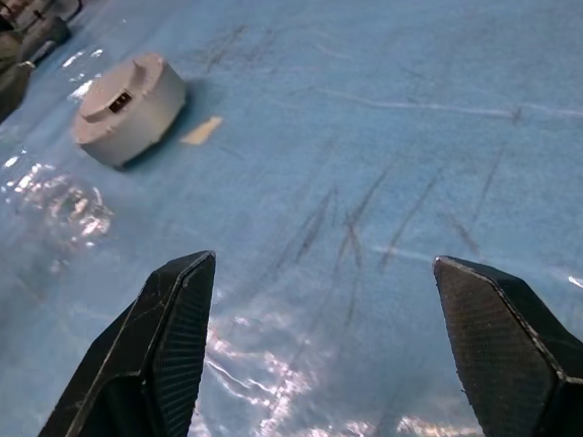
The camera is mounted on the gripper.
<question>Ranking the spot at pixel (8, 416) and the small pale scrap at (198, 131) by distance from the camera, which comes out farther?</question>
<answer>small pale scrap at (198, 131)</answer>
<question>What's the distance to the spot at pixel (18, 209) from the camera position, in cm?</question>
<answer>35.0</answer>
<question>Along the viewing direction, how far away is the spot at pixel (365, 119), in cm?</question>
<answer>20.1</answer>
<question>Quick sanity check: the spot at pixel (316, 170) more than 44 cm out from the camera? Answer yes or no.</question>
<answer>no</answer>
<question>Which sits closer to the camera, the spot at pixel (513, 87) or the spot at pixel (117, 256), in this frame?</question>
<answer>spot at pixel (513, 87)</answer>
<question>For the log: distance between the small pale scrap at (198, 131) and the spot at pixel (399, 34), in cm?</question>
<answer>13.9</answer>
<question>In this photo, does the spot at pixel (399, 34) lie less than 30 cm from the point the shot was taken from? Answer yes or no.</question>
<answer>yes</answer>
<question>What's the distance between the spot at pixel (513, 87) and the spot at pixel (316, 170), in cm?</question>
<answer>9.1</answer>
